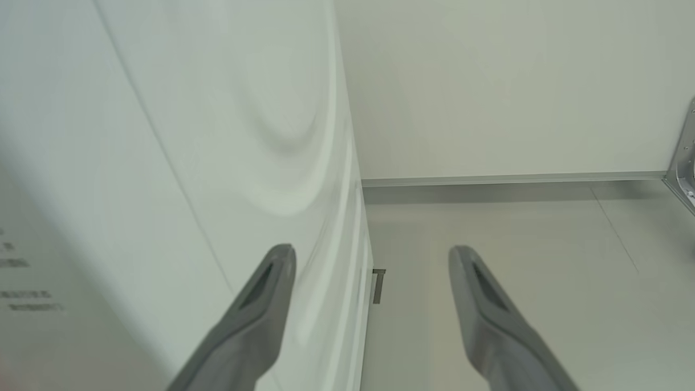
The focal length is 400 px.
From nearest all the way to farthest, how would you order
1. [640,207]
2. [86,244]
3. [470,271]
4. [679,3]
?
[470,271]
[86,244]
[679,3]
[640,207]

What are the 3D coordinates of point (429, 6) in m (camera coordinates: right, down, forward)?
(0.127, -0.298, 0.658)

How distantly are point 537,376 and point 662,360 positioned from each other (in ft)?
2.080

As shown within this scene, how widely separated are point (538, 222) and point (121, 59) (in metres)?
0.806

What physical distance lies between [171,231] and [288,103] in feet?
0.612

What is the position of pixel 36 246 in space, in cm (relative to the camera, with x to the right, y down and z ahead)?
(-9.4, 1.5, 11.4)

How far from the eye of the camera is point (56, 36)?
0.114 metres

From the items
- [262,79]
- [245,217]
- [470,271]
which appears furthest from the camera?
[262,79]

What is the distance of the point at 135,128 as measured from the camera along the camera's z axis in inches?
5.61

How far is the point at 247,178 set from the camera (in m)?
0.230

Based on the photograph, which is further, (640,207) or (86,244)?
(640,207)

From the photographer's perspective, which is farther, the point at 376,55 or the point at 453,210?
the point at 453,210

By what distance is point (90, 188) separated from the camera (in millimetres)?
120

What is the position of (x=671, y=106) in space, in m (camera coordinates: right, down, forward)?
(0.572, -0.159, 0.691)

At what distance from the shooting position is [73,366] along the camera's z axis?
14.9 centimetres

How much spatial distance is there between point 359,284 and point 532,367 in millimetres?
523

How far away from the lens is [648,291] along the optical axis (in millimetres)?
607

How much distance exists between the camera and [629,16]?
630 mm

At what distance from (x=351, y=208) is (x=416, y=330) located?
23.0 centimetres

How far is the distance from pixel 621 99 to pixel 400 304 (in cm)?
53.2

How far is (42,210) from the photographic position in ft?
0.355

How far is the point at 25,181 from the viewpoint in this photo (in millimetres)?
104

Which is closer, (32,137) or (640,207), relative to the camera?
(32,137)
